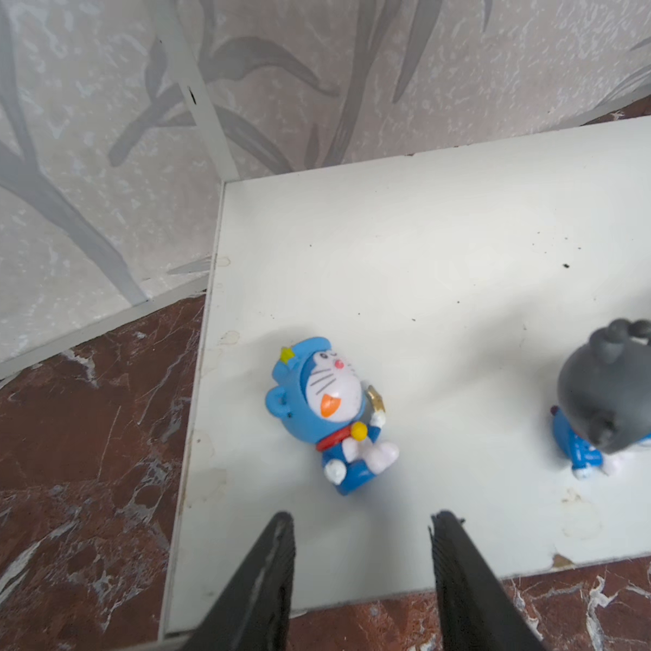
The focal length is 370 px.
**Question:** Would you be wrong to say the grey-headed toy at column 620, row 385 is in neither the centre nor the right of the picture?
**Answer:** yes

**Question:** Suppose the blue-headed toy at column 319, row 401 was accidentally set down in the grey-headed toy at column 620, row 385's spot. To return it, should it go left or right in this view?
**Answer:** left

